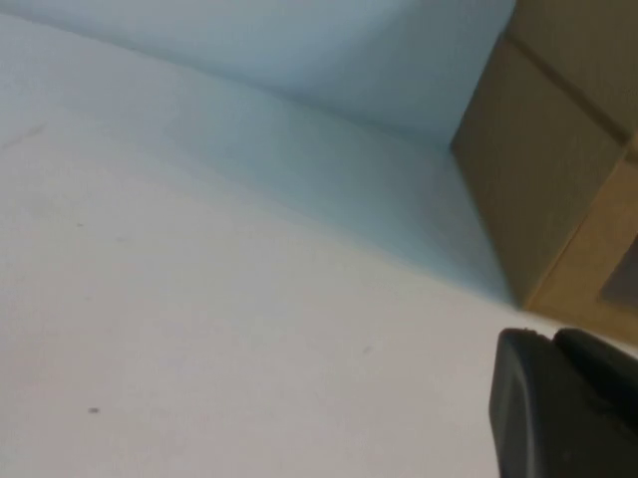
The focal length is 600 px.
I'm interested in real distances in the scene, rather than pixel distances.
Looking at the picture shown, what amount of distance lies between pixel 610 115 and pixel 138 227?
30.4 centimetres

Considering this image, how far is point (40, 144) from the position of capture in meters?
0.417

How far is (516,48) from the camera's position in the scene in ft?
1.809

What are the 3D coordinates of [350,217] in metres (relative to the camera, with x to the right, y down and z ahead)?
(0.030, -0.023, 0.472)

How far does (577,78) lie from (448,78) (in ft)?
0.679

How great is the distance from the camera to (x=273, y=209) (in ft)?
1.457

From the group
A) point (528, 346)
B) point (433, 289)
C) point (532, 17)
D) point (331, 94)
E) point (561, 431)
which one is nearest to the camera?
point (561, 431)

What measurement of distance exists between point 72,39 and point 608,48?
0.488 m

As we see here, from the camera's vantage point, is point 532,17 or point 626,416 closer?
point 626,416

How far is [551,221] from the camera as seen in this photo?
1.351 feet

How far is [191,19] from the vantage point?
2.009 feet

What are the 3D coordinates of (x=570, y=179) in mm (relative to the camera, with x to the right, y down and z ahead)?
(171, -45, 403)

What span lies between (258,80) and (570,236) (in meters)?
0.379

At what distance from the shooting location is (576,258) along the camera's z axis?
39.3 centimetres

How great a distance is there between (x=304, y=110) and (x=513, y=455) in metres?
0.588

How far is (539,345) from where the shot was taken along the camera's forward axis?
4.14 inches

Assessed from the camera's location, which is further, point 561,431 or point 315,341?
point 315,341

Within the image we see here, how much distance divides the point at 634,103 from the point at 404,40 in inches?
11.52

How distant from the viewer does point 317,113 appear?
0.662 metres

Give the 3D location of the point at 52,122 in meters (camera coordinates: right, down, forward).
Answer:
(-0.191, -0.091, 0.447)

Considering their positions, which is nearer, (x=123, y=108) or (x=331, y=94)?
(x=123, y=108)

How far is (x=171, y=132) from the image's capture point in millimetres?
498

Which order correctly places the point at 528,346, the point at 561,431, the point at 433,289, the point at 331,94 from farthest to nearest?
1. the point at 331,94
2. the point at 433,289
3. the point at 528,346
4. the point at 561,431
